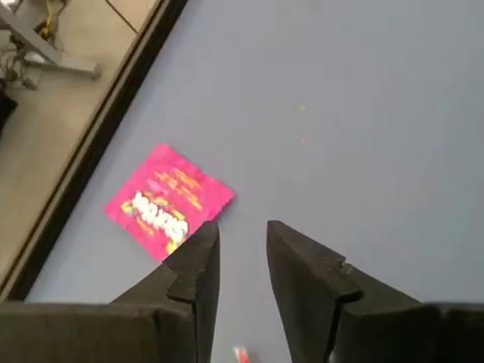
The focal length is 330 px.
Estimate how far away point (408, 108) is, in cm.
20.8
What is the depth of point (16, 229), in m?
1.670
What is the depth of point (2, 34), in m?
2.389
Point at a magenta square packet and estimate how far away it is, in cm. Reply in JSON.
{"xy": [168, 198], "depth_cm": 25.4}
